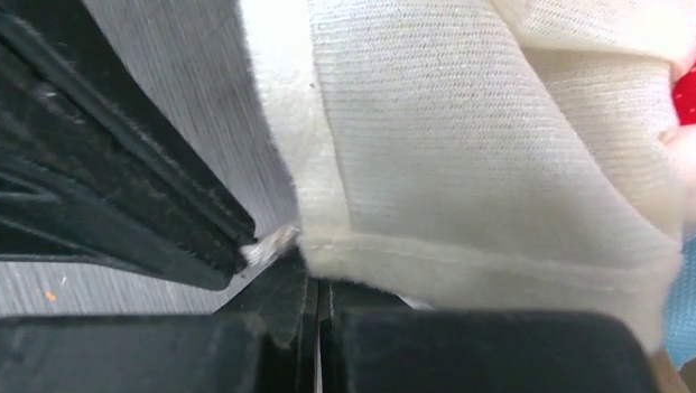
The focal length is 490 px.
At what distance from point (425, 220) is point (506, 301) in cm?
1.7

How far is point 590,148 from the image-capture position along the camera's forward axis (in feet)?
0.237

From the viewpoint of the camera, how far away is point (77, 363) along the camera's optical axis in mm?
32

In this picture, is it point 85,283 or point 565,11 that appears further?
point 85,283

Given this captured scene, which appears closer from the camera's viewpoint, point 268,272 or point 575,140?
point 575,140

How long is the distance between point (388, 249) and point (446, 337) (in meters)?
0.051

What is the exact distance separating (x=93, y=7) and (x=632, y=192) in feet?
0.657

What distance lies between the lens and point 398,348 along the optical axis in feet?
0.111

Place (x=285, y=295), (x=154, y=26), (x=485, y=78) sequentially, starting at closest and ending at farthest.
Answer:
(x=485, y=78), (x=285, y=295), (x=154, y=26)

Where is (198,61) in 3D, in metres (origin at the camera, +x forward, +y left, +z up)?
(0.191, 0.060, 0.055)

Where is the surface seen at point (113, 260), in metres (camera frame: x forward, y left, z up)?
(0.096, 0.047, -0.013)

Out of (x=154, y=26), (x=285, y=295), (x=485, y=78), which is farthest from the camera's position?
(x=154, y=26)

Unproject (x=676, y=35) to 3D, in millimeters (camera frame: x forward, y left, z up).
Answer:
(69, -47, 23)

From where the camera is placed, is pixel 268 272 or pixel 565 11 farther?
pixel 268 272

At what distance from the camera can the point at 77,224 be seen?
8.7 cm

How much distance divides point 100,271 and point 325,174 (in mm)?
155

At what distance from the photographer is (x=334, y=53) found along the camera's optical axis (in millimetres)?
70

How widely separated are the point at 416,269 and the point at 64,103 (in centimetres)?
6.1

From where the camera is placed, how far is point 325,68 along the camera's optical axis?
0.234 ft

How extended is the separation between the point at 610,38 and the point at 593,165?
0.018m

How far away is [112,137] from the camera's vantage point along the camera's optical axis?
2.96 inches

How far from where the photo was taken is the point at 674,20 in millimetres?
69

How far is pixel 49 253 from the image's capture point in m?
0.093
